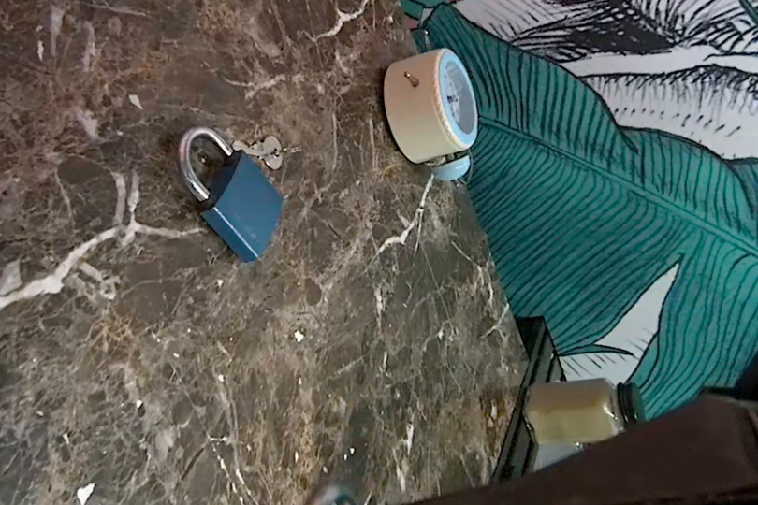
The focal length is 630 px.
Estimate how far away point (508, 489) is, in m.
0.128
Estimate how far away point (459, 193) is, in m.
0.630
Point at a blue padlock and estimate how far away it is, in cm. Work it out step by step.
Pixel: (240, 203)
Opposite edges: (201, 214), (256, 164)
Apparent size = sqrt((256 - 201)^2 + (214 - 164)^2) = 74 px
Physical size: about 4.2 cm
Distance from the camera = focal length * physical size / apparent size = 630 * 4.2 / 74 = 35.8 cm
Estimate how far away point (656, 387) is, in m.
0.712
